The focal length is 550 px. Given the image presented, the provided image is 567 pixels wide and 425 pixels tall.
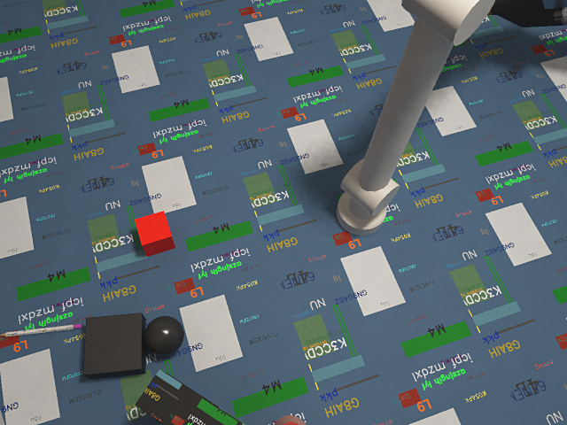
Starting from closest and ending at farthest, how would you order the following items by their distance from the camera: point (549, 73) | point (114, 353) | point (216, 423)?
point (216, 423), point (114, 353), point (549, 73)

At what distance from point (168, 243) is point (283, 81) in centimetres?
46.7

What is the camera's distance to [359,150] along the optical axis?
1.17 m

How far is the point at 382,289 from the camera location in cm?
103.5

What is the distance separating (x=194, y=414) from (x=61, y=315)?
0.38 metres

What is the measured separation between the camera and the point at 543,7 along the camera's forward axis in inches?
42.98

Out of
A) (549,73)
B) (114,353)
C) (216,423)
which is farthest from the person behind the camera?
(549,73)

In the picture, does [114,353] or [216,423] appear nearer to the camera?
[216,423]

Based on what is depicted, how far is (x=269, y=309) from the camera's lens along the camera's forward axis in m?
1.01

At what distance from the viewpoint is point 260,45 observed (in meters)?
1.29

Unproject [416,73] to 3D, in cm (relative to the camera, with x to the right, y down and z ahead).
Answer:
(17.1, -17.9, 70.9)

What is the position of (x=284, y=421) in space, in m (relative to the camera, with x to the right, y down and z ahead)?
(0.002, 0.310, 0.823)

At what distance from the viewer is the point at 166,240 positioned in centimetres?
101.3

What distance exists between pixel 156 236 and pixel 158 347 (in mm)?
201

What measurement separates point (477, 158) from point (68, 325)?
0.88 metres

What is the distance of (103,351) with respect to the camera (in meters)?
0.92

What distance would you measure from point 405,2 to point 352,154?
537mm

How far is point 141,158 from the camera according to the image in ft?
3.75

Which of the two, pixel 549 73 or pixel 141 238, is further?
pixel 549 73

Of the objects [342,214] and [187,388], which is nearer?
[187,388]

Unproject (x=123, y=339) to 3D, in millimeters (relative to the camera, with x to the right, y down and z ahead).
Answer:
(-270, 215, 934)

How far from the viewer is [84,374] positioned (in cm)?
90.6

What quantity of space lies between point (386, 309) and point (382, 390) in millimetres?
144
